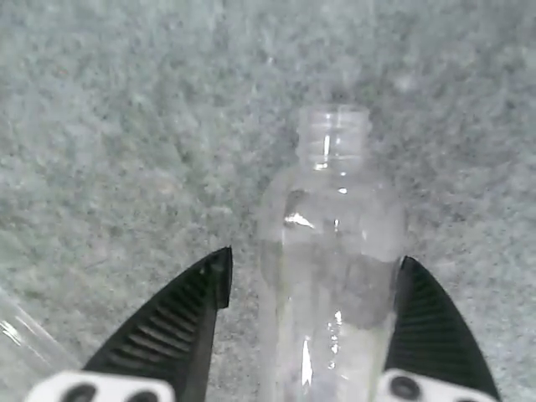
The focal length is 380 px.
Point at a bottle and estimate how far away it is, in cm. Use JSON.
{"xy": [332, 222], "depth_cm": 12.4}
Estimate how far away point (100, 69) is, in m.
0.116
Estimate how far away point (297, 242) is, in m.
0.127
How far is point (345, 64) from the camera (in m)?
0.116
